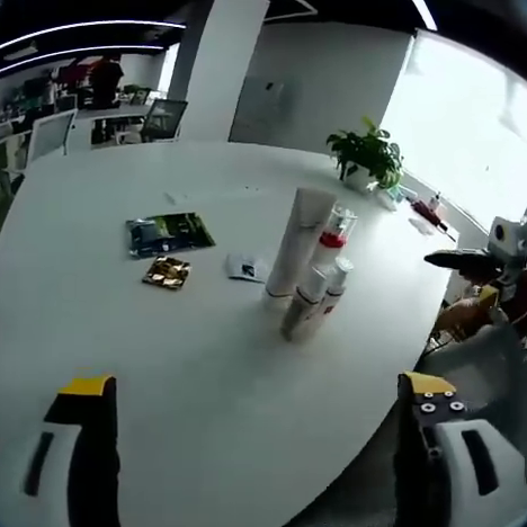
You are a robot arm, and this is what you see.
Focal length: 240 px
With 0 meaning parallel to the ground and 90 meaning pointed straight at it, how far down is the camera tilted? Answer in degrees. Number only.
38

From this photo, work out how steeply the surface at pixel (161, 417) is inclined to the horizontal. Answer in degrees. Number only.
0

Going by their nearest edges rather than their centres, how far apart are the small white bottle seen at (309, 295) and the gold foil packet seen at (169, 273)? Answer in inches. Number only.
5.9

